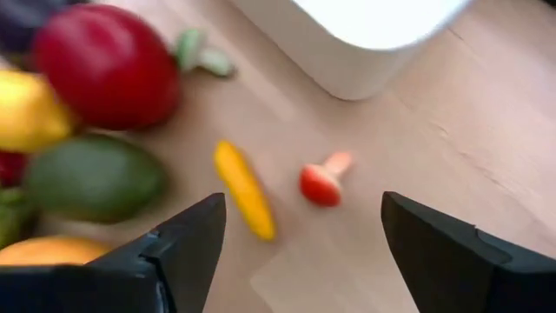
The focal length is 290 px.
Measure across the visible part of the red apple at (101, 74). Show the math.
Real size ≈ 6.1 cm
Endpoints: (70, 106), (149, 27)
Size in pixels = √((149 - 70)² + (106 - 27)²) = 112 px
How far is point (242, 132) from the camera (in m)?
0.18
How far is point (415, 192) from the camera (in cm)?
16.4
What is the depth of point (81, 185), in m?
0.15
